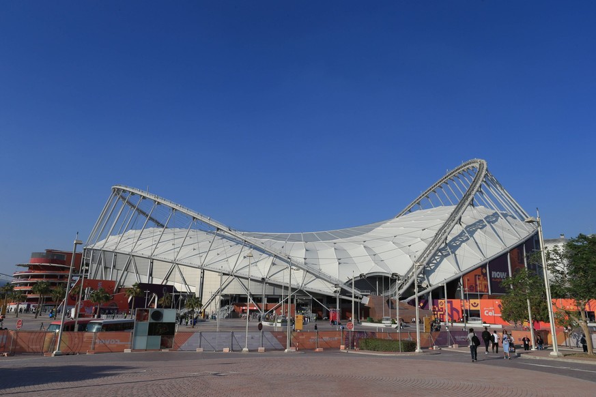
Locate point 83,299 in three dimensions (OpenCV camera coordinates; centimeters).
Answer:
(-3701, 1750, 7631)

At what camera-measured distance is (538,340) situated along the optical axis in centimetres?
3177

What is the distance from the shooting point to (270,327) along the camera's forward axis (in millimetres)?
56250

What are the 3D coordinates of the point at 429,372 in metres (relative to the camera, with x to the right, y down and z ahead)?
(5.31, 7.06, 17.89)

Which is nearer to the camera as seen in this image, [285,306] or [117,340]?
[117,340]

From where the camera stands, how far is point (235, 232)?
7825cm

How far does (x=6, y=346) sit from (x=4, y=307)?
59579 millimetres

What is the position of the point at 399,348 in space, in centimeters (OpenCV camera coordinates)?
(638, 940, 2772)

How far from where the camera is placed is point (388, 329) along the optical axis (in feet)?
171

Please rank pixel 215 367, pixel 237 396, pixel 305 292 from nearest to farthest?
pixel 237 396, pixel 215 367, pixel 305 292

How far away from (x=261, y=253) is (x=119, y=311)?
2608cm

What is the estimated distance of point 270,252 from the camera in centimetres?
7731

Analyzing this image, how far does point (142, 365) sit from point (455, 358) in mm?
16667

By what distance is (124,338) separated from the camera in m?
27.4

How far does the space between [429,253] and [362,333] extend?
1947 inches

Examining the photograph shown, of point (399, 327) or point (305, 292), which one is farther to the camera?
point (305, 292)

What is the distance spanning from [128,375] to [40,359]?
10.3 m

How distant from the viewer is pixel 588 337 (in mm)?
25625

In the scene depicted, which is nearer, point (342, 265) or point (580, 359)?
point (580, 359)

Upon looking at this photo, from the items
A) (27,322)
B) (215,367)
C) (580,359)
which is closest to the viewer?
(215,367)

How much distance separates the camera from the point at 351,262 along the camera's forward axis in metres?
79.4

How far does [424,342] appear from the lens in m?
31.3

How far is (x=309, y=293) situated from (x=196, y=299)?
1993cm
